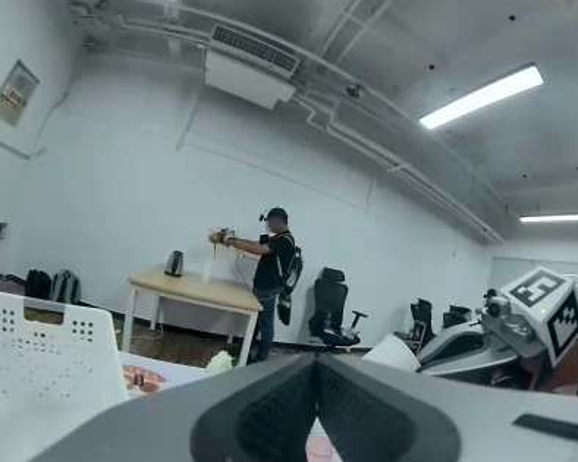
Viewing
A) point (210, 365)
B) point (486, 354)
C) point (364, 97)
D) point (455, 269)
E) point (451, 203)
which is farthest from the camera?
point (455, 269)

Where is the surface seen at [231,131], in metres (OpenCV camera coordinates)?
(-0.724, -1.238, 2.623)

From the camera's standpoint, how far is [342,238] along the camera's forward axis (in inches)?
119.63

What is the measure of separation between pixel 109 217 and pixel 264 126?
214.7cm

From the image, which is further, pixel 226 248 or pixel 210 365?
pixel 226 248

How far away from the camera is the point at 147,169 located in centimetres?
230.9

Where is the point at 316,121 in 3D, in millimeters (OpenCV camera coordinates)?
(336, -1447, 2745)

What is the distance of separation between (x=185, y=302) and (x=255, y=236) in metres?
1.132

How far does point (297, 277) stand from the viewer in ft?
7.011

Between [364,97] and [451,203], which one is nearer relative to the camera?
[364,97]

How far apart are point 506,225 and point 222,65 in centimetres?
637.6

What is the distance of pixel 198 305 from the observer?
2403mm

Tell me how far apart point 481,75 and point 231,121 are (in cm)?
305.4

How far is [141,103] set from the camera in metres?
2.269

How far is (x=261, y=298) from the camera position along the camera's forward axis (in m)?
2.094

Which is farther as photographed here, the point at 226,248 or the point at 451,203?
the point at 451,203

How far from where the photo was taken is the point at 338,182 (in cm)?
305.6

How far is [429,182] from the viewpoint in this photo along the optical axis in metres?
2.885

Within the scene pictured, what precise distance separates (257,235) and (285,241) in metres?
0.757

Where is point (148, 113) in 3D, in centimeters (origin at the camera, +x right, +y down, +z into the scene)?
(-168.3, -141.7, 230.3)

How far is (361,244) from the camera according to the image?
313.3cm

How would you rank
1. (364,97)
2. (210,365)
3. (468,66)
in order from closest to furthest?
1. (210,365)
2. (468,66)
3. (364,97)

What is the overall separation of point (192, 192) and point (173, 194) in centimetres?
21.7
